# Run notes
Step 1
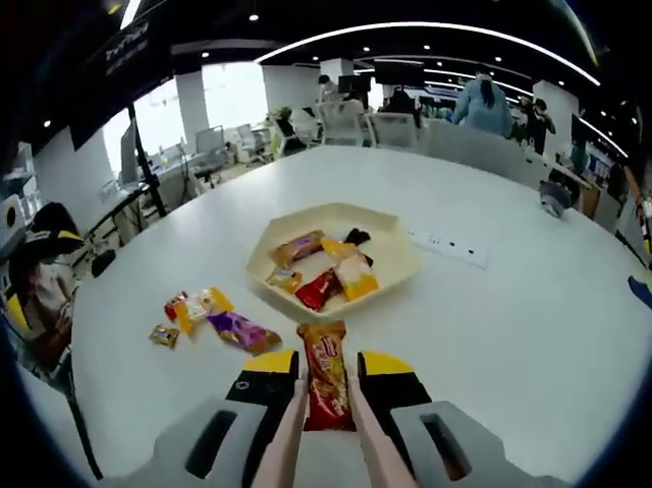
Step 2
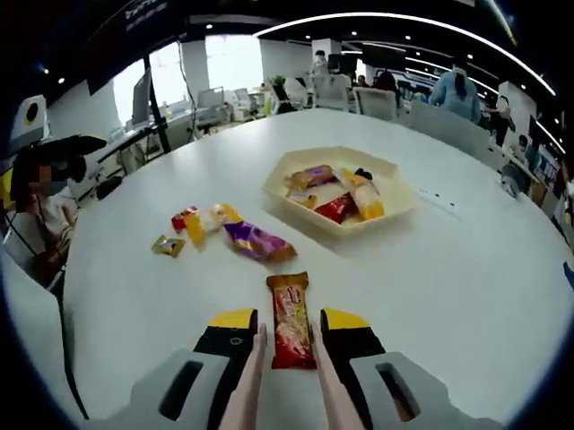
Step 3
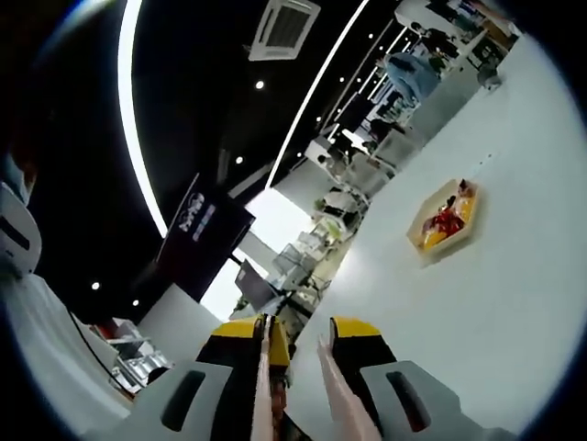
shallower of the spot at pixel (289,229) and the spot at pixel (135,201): the spot at pixel (135,201)
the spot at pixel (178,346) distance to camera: 313.7 centimetres
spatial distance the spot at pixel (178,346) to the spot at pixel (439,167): 500.8 centimetres
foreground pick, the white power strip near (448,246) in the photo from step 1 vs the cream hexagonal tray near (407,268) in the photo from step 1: the cream hexagonal tray
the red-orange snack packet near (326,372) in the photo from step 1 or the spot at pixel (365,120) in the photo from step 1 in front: the red-orange snack packet near (326,372) in the photo from step 1
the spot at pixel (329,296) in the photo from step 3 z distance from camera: 68.4 centimetres
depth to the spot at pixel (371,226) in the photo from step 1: 32.1 centimetres
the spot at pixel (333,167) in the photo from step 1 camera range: 64.2 centimetres
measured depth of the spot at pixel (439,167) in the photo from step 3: 51.5 centimetres
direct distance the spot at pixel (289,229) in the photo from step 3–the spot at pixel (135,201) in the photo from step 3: 429.0 centimetres
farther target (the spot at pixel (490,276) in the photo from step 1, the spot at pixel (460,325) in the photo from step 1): the spot at pixel (490,276) in the photo from step 1
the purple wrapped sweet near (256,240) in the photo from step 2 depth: 17.8 centimetres
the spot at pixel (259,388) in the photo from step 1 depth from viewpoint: 6.6 centimetres
